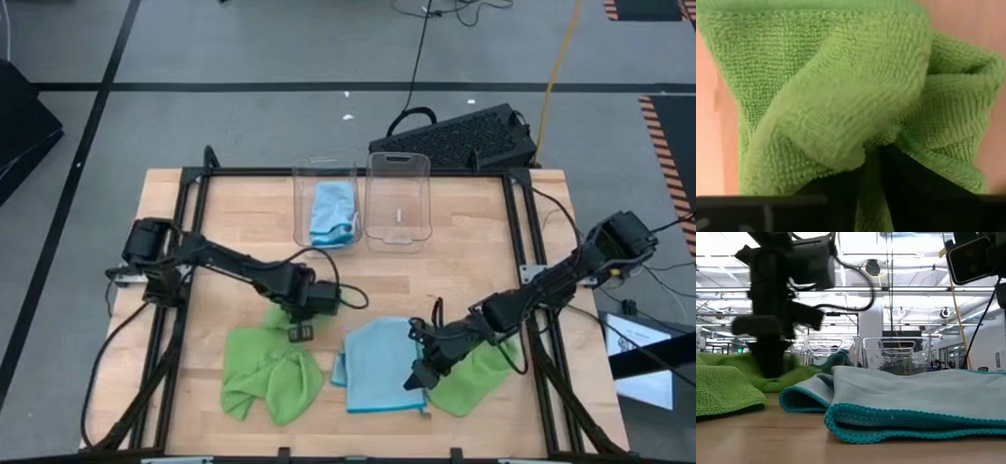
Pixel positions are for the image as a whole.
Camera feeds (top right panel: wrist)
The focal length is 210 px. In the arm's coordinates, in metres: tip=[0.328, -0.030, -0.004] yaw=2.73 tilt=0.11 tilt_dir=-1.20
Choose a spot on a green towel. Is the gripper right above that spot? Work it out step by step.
Green towel: pixel (835, 108)
Going straight down, the gripper lands at: (869, 153)
Error right in the picture ≈ -0.013 m
Error up in the picture ≈ 0.030 m
Picture right, in the arm's axes = (cos(yaw), sin(yaw)) = (cos(2.73), sin(2.73)) = (-0.916, 0.400)
Picture up, in the arm's axes = (-sin(yaw), cos(yaw)) = (-0.400, -0.916)
Move = error right · picture right + error up · picture up = -0.013 · (-0.916, 0.400) + 0.030 · (-0.400, -0.916) = (0.000, -0.033) m
Goal = tip + move = (0.328, -0.030) + (0.000, -0.033) = (0.328, -0.063) m
Length of the move = √(0.000² + (-0.033)²) = 0.033 m
Lined up (within 0.02 m)? 0.033 ≥ 0.02, so no
